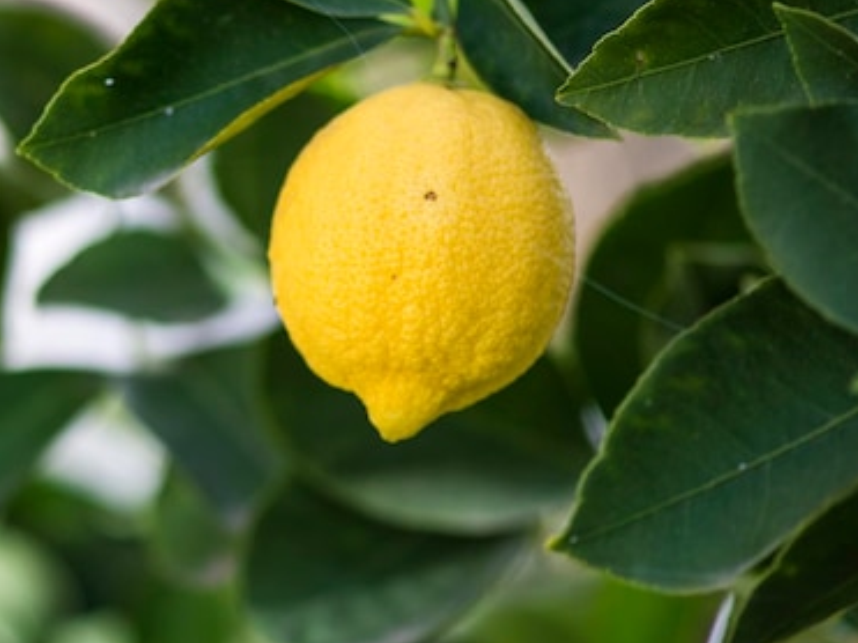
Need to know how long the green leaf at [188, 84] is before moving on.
8.4 cm.
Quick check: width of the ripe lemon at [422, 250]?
6.5 cm.
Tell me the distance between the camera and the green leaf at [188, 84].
62.0 cm.
